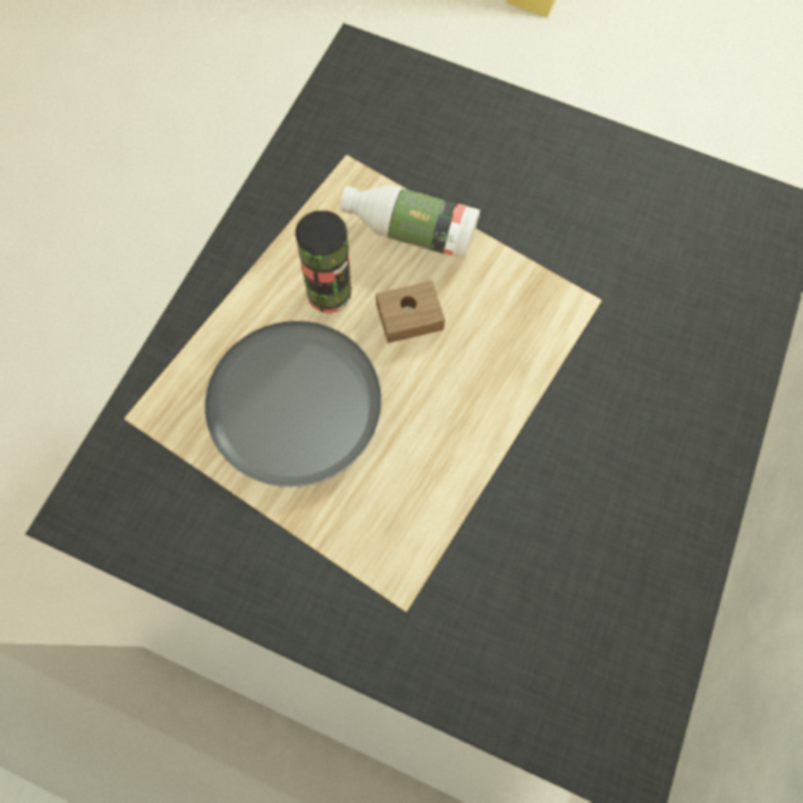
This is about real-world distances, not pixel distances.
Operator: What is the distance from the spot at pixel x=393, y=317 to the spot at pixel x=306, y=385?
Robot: 12 cm
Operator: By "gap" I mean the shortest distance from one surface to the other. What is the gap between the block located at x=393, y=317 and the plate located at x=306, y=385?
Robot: 3 cm
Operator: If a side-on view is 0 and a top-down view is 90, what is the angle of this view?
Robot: 70 deg
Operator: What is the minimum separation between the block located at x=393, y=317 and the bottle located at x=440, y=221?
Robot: 4 cm
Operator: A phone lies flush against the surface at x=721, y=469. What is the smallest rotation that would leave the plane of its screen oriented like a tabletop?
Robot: 0 deg
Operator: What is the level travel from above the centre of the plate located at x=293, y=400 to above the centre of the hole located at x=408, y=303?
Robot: 17 cm
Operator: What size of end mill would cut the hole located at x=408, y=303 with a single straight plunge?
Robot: 2 cm
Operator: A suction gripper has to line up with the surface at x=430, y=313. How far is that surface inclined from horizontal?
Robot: 0 deg
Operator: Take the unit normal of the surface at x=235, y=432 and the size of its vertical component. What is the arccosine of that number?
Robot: 0 deg
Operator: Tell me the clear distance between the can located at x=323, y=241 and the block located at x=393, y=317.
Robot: 3 cm
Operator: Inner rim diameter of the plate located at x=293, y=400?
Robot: 19 cm
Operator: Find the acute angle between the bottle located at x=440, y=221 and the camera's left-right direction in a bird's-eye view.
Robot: 17 deg
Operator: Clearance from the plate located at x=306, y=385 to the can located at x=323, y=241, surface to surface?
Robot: 2 cm
